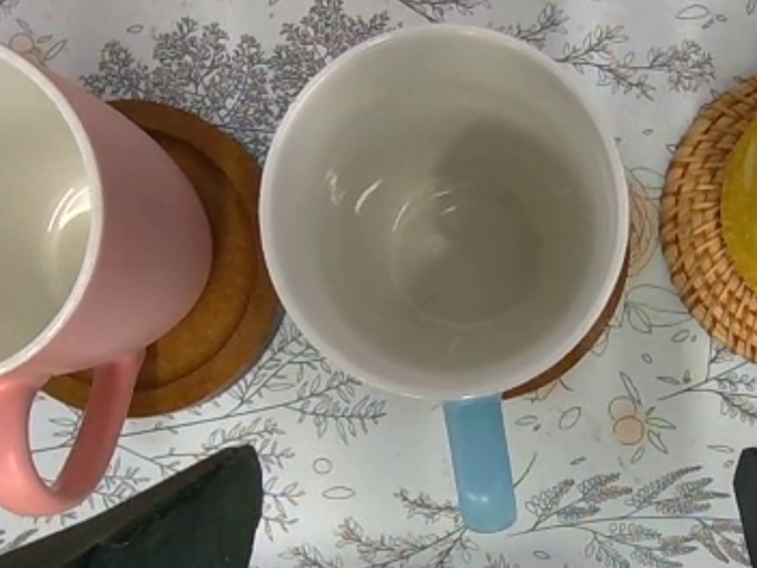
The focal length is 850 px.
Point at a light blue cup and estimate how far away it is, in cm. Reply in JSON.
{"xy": [444, 196], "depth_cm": 28.6}
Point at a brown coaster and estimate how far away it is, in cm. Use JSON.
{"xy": [736, 315], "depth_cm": 29.0}
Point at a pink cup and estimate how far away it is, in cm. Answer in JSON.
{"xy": [9, 239], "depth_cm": 25.8}
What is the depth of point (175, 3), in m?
0.295
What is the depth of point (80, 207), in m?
0.281
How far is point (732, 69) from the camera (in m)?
0.293
